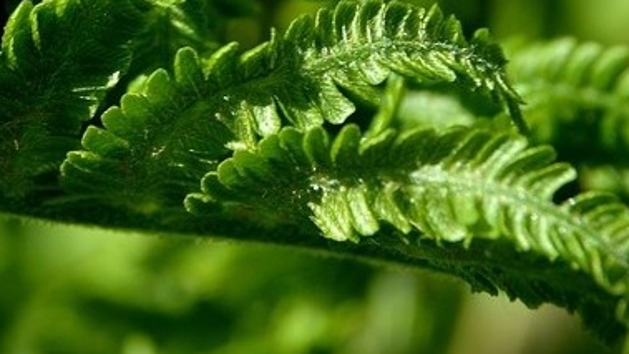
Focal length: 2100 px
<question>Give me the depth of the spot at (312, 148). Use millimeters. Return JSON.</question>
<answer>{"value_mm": 143}</answer>
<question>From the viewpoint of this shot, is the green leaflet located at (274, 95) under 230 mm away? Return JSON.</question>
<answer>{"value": true}</answer>
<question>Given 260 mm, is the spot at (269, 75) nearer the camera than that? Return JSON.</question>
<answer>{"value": true}</answer>
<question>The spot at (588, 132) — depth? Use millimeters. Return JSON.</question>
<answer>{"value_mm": 164}</answer>
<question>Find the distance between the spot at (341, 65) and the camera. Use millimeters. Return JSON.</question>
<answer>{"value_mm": 145}</answer>
